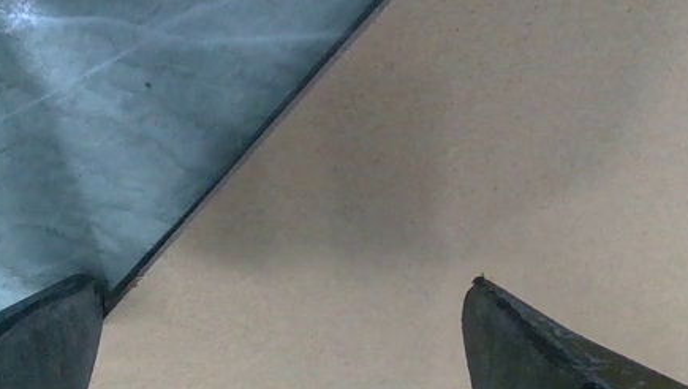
[request] Is the board at <617, 108> less than 8.9 cm from the camera? Return JSON.
[reply] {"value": false}
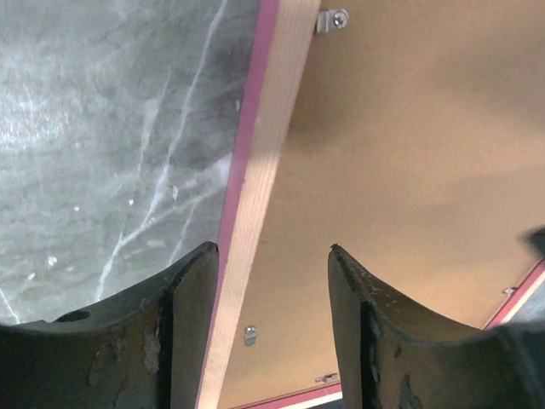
[request] Is the small metal clip at <330, 19> less than 7 cm from the camera? Return JSON.
[reply] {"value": false}
